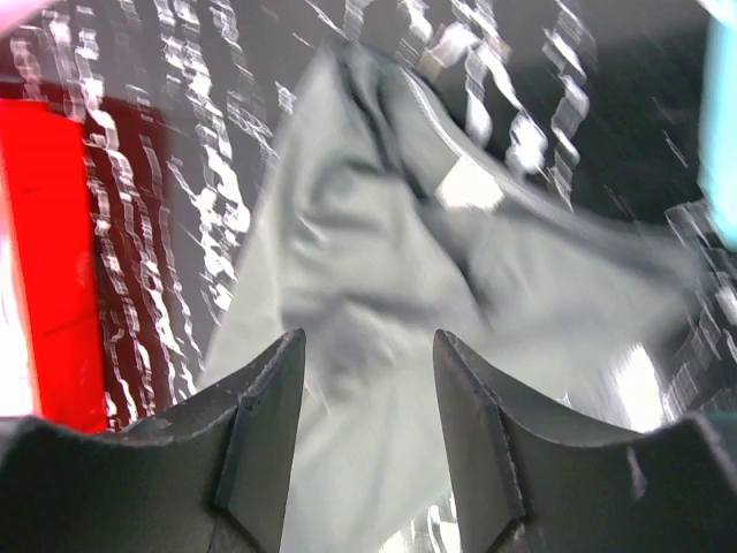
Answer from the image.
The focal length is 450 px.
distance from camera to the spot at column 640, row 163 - 20.5 cm.
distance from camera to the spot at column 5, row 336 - 47.5 cm.
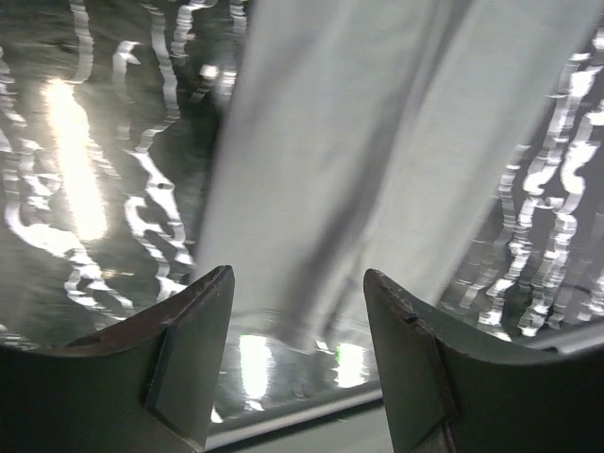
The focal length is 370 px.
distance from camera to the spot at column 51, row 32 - 15.8 cm.
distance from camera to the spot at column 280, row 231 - 23.8 cm.
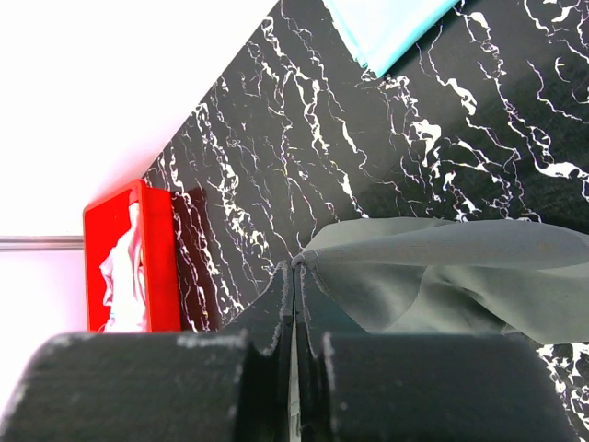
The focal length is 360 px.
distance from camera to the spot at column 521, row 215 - 36.5 cm.
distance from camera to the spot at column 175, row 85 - 66.9 cm.
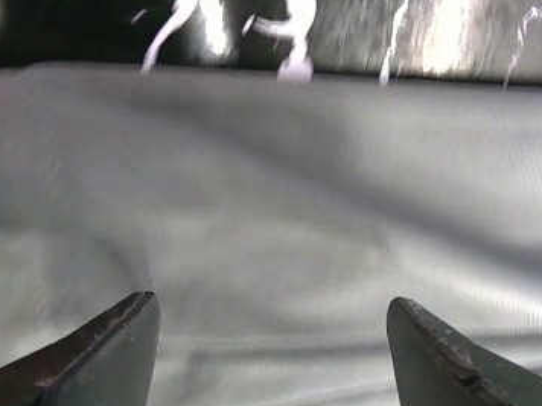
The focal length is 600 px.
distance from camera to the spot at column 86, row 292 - 15.9 cm.
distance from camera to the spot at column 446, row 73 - 15.1 cm.
